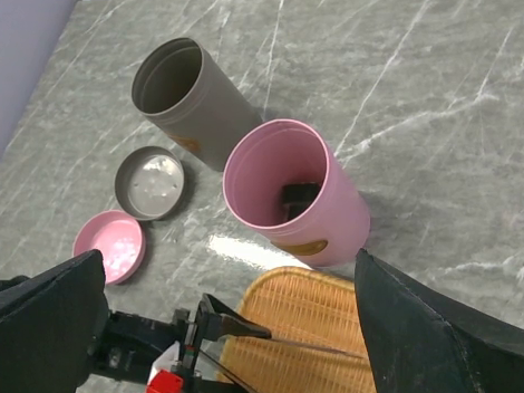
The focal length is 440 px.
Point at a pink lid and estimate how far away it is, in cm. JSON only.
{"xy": [114, 233], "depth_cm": 65.9}
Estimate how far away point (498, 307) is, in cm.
41.1
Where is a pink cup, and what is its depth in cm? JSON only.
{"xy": [282, 153], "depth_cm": 45.8}
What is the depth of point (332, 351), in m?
0.455
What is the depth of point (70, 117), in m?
0.834
